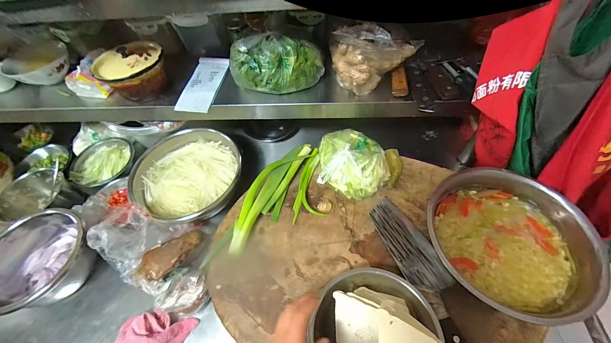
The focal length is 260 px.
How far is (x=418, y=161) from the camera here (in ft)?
1.886

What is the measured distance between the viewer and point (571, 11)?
333mm

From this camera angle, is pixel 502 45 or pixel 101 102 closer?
pixel 502 45

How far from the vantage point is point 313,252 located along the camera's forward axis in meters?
0.493

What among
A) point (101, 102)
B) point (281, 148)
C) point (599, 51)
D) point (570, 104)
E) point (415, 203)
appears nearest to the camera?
point (599, 51)

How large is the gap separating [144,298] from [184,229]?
0.161m

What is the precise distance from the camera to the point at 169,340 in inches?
19.43

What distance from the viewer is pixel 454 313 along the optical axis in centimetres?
41.6

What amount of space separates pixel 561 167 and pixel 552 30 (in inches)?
8.36

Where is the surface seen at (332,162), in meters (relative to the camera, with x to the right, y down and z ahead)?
(0.055, -0.018, 0.519)

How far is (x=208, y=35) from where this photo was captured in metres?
0.647

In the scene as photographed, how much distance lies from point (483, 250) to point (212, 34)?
0.733 meters

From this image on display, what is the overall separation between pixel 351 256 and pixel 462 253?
18.5 cm

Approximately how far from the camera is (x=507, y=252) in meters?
0.430

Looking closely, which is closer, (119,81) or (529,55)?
(529,55)

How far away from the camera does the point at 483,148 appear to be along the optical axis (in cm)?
50.2

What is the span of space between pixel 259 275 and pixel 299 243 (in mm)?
93

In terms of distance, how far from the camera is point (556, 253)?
1.394ft

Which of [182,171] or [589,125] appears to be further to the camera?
[182,171]

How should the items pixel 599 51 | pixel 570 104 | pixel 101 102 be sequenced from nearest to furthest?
pixel 599 51 → pixel 570 104 → pixel 101 102

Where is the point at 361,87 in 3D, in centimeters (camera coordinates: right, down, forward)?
(11.9, -17.8, 55.3)

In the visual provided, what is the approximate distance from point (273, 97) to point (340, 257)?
37.2cm

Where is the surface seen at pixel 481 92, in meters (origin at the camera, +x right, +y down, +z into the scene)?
(0.317, -0.143, 0.471)
